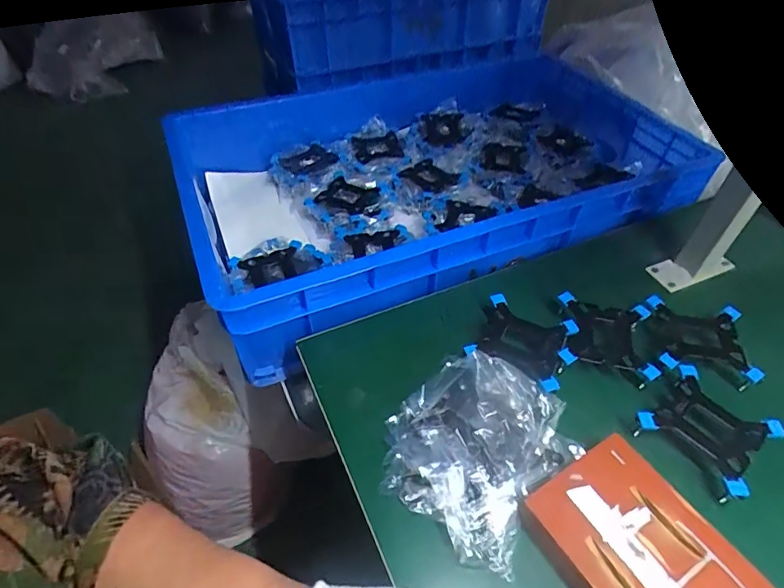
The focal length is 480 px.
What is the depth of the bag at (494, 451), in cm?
38.7
